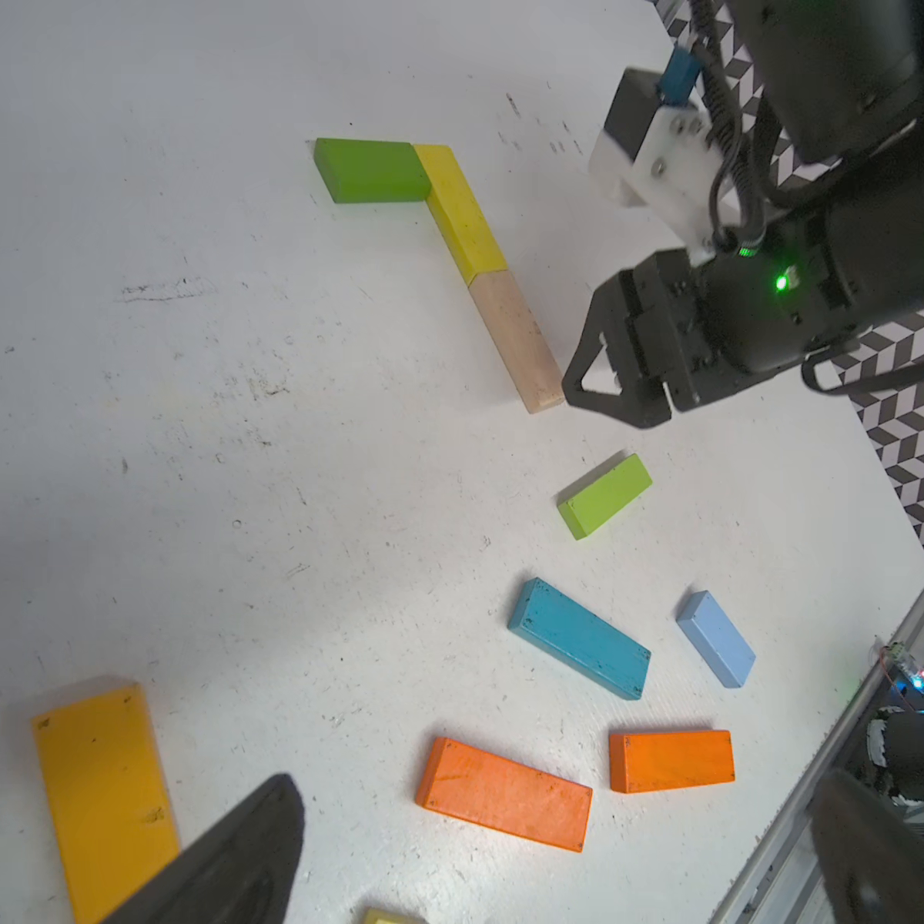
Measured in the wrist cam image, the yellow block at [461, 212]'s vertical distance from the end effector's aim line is three inches up.
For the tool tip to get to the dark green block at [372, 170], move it four inches left, four inches up and twelve inches forward.
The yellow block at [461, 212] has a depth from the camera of fourteen inches.
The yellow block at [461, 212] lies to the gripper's left.
